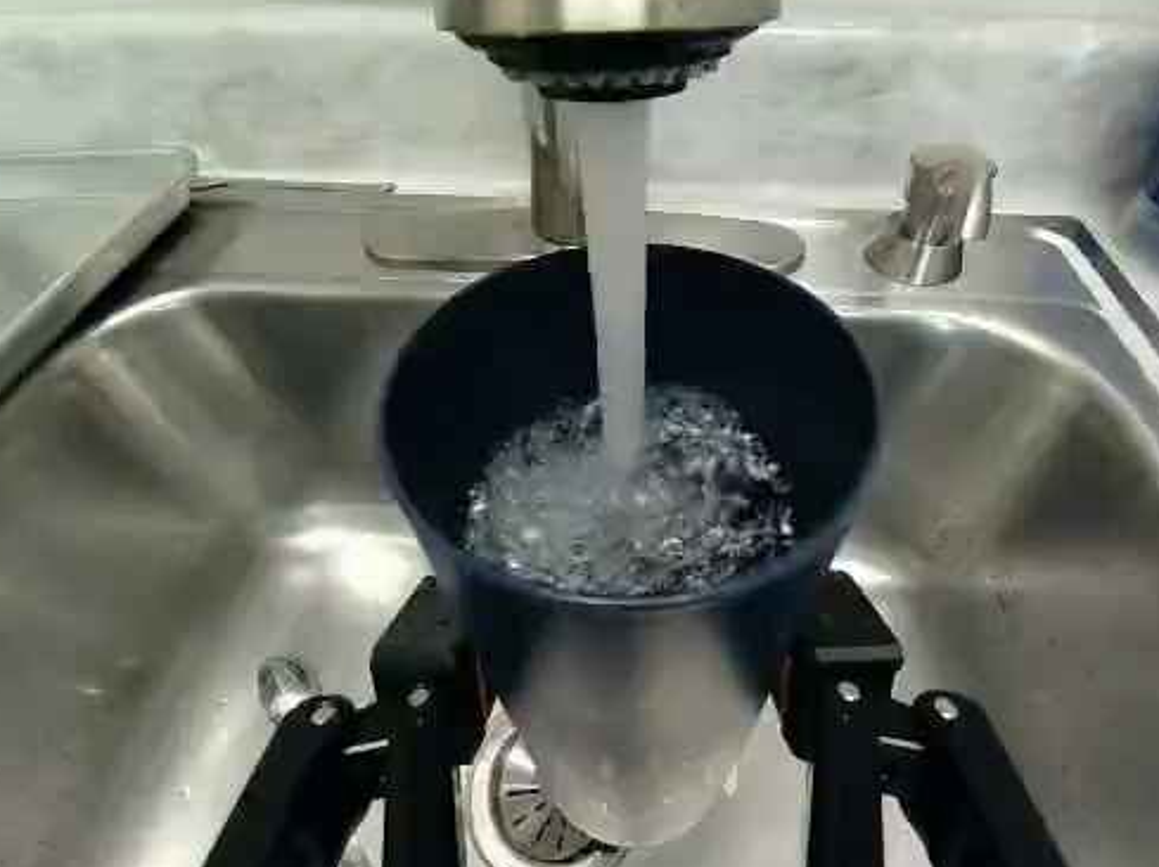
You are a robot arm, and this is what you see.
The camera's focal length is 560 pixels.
The real width of the tap seen at column 946, row 212 is roughly 5 cm.
Between the drain seen at column 524, row 837 and the tap seen at column 946, row 212, the lens is nearest to the tap.
